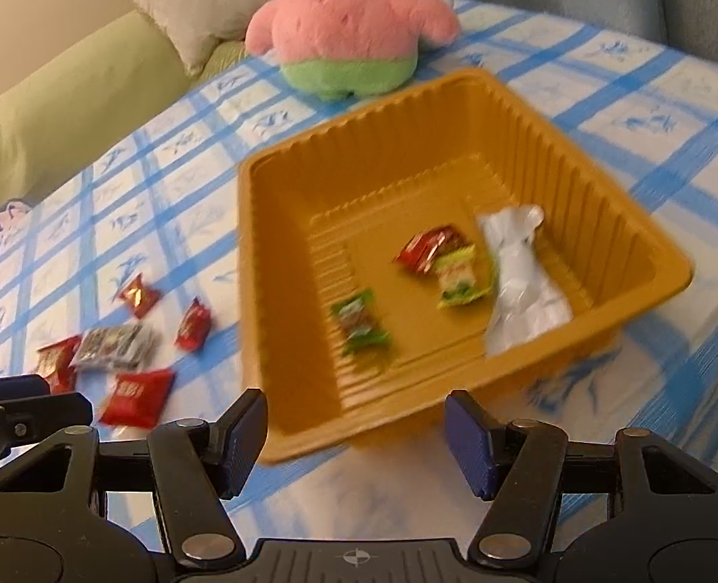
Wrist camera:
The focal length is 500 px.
Verify: the point at (181, 155) has smaller depth from the camera than the point at (301, 240). Return a boolean.
False

What's the depth of the point at (565, 386) in this frame?
250 mm.

Estimate depth: the point at (705, 67).
394 mm.

Camera distance of the point at (53, 285)?
543 mm.

